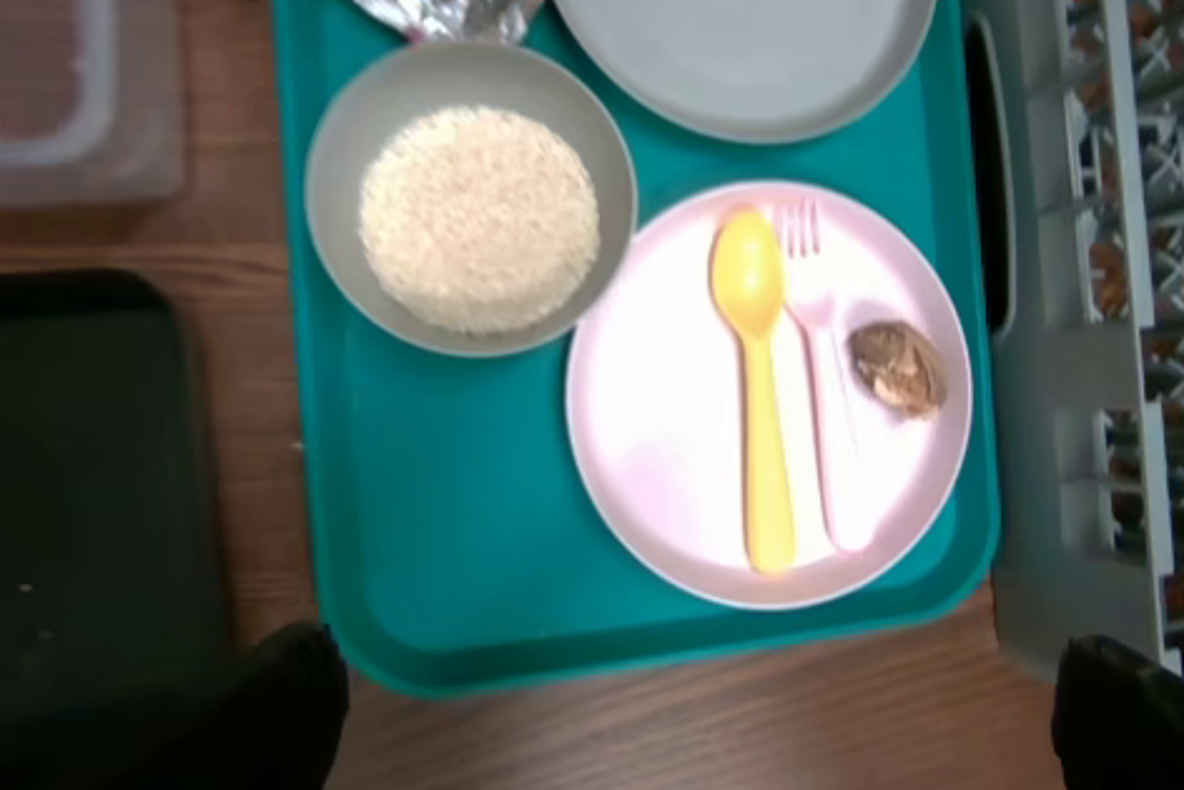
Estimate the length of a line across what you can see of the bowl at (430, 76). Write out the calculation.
Physical span ≈ 12.1 cm
Edge pixels: (307, 199), (635, 199)
Span in the image = 635 − 307 = 328 px
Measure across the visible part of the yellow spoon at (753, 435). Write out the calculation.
Physical span ≈ 16.0 cm
Edge pixels: (745, 209), (759, 570)
Span in the image = √((759 − 745)² + (570 − 209)²) = 361 px
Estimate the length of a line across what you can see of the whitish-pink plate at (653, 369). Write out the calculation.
Physical span ≈ 18.6 cm
Edge pixels: (660, 572), (887, 220)
Span in the image = √((887 − 660)² + (572 − 220)²) = 419 px
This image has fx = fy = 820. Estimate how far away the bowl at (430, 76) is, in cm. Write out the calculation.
Depth = focal length × physical span ÷ span in the image = 820 × 12.1 ÷ 328 = 30.2 cm
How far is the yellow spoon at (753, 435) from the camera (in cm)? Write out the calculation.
Depth = focal length × physical span ÷ span in the image = 820 × 16.0 ÷ 361 = 36.3 cm
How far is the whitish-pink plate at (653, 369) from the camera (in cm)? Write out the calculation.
Depth = focal length × physical span ÷ span in the image = 820 × 18.6 ÷ 419 = 36.4 cm
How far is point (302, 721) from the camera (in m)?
0.086
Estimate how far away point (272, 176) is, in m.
0.334
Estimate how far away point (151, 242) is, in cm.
32.2
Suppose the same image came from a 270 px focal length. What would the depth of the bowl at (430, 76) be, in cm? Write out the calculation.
Depth = focal length × physical span ÷ span in the image = 270 × 12.1 ÷ 328 = 10.0 cm
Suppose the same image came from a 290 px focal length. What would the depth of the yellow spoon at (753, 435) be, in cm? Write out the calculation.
Depth = focal length × physical span ÷ span in the image = 290 × 16.0 ÷ 361 = 12.9 cm
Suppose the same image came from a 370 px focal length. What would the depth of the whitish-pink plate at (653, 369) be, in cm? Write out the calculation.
Depth = focal length × physical span ÷ span in the image = 370 × 18.6 ÷ 419 = 16.4 cm
